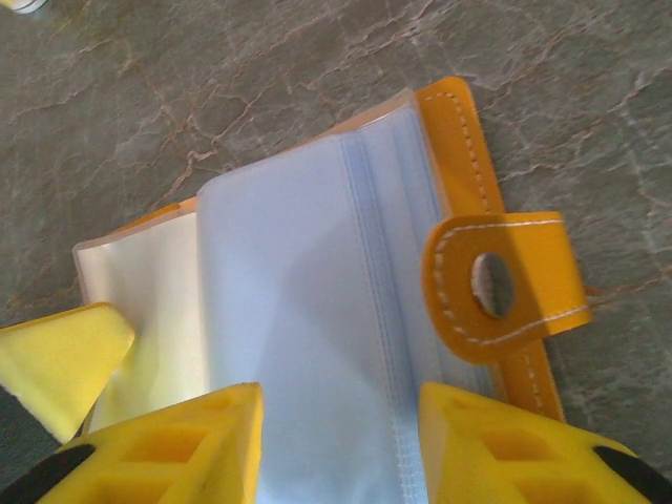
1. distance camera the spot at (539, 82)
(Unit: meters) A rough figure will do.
Maybe 0.10m.
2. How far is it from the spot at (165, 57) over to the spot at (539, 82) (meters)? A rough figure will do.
roughly 0.14m
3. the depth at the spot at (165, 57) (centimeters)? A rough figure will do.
Around 17cm.
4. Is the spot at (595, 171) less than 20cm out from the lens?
Yep
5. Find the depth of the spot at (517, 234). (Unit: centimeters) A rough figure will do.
Close to 8cm.
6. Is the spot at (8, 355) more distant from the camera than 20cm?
Nope
